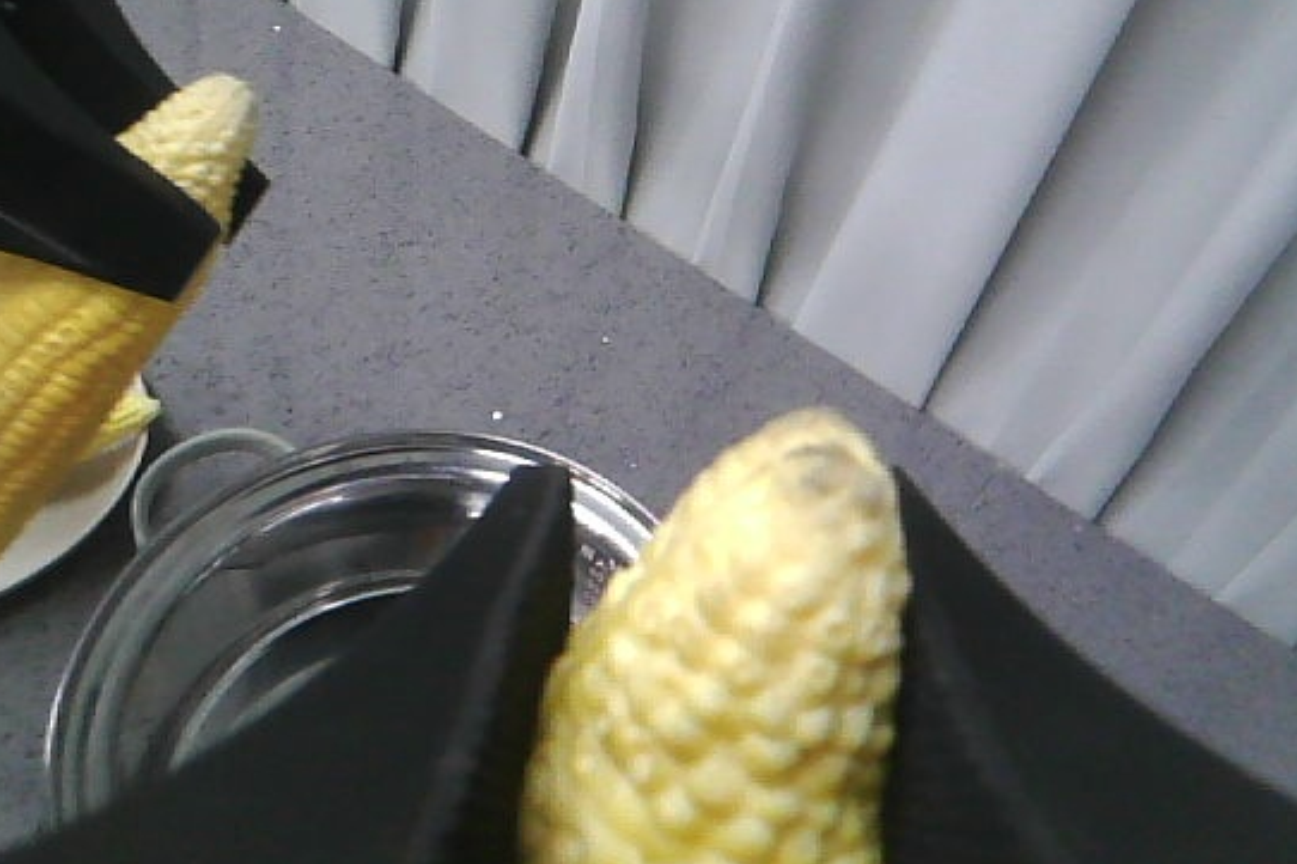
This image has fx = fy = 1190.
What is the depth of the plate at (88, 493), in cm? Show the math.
Physical size ≈ 9.4 cm
Opposite edges: (3, 594), (141, 432)
Size in pixels = √((141 - 3)² + (594 - 432)²) = 213 px
Distance = focal length · physical size / size in pixels = 1190 · 9.4 / 213 = 52.5 cm
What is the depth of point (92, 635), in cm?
40.8
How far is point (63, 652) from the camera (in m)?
0.527
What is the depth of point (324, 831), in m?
0.060
